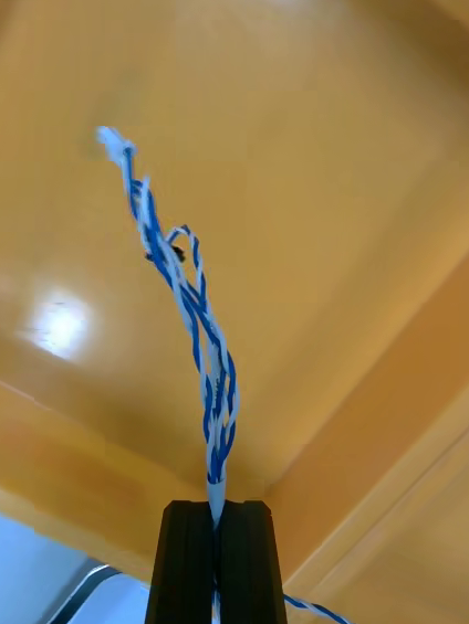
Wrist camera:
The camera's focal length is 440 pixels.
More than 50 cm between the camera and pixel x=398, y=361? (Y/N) N.
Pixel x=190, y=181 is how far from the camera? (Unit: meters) 0.227 m.
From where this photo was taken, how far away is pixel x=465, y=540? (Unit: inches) 12.5 in.
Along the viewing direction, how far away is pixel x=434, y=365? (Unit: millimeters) 226 mm.
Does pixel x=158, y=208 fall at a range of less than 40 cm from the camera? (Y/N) Y.
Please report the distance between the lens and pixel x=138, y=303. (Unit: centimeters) 24.9 cm.
